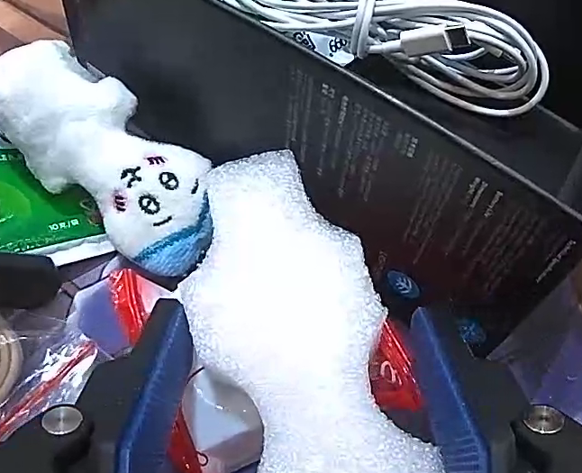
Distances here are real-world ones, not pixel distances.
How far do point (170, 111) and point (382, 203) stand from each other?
2.93 inches

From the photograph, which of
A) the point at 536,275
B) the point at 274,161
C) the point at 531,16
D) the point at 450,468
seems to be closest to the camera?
the point at 450,468

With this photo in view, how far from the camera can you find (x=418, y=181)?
0.112 metres

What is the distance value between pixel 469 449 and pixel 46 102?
5.42 inches

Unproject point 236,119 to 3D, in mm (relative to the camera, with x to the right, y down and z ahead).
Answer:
(-14, -30, 141)

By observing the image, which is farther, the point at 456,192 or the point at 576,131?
the point at 576,131

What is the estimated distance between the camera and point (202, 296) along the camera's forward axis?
0.117m

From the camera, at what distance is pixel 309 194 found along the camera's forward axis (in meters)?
0.143

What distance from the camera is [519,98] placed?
187 mm

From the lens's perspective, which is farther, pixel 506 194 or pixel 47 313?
pixel 47 313

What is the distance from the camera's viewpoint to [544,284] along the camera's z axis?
0.350 feet

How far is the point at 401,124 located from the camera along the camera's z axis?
10.4cm

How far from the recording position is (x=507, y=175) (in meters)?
0.095

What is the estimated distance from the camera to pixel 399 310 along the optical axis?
154 millimetres

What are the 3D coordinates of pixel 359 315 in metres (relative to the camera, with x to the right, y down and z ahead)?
(0.014, 0.016, 0.110)

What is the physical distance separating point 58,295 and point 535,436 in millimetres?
135

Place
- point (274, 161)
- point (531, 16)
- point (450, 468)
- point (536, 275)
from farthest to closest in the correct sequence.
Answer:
point (531, 16)
point (274, 161)
point (536, 275)
point (450, 468)

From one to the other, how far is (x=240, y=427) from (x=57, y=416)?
0.052 m

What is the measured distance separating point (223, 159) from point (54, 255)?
58mm

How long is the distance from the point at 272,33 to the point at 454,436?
3.40 inches

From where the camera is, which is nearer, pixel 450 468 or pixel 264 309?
pixel 450 468

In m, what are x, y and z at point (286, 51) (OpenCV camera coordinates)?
(-0.001, -0.039, 0.112)

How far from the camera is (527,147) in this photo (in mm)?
194
